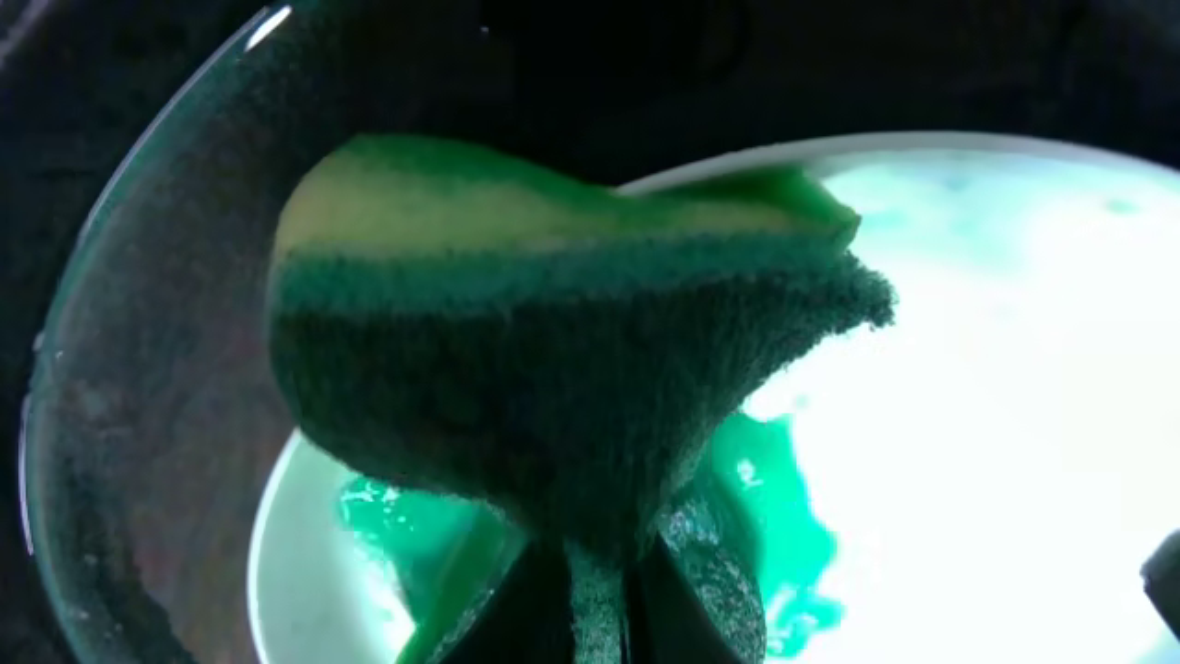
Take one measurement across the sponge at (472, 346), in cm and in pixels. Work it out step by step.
Actual span ≈ 7.2 cm
Edges: (269, 329), (770, 373)
Span in pixels = √((770 − 269)² + (373 − 329)²) = 503 px
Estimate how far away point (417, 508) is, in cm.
10.7
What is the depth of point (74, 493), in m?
0.10
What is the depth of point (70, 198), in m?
0.08
